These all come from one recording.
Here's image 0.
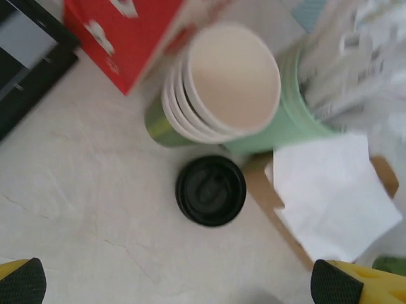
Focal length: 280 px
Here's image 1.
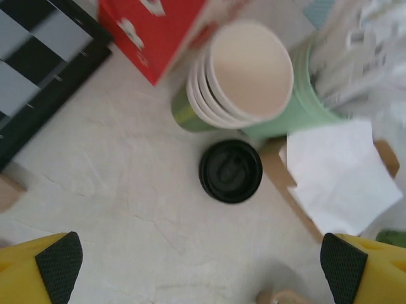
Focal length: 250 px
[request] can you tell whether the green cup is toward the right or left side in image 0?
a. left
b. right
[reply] b. right
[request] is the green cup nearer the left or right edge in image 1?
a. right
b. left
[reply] a. right
